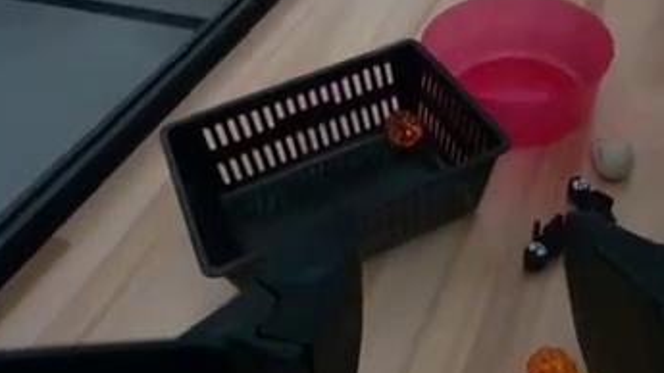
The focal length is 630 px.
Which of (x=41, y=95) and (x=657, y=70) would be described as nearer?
(x=657, y=70)

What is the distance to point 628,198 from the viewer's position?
1.054 feet

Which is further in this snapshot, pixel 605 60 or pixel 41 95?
pixel 41 95

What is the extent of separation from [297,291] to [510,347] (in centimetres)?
23.0

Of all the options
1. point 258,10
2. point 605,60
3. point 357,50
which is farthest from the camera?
point 258,10

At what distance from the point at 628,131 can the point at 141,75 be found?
1.767 m

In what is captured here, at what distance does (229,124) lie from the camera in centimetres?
35.2

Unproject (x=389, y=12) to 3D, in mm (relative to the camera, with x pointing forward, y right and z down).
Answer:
(486, 46, -138)

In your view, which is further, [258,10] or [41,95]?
[41,95]

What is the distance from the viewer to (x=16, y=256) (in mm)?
365

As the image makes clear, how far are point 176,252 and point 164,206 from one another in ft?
0.122

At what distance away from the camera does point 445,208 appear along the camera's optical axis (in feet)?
1.046

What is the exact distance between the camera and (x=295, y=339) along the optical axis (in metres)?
0.064

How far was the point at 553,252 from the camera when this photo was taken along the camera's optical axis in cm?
30.2

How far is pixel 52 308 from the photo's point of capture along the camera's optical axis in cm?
34.7

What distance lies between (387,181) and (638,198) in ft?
0.460

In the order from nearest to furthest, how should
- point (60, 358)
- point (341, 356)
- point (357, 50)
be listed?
1. point (60, 358)
2. point (341, 356)
3. point (357, 50)

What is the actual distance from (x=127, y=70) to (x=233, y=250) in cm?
177.4

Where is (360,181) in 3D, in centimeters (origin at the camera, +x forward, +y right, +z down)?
(36.3, 1.8, -0.3)

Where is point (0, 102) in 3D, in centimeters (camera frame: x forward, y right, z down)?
(194.9, -93.3, -24.6)

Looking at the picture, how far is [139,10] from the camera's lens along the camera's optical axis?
7.255ft

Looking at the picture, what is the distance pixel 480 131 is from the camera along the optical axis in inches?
12.27

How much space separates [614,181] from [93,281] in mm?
285
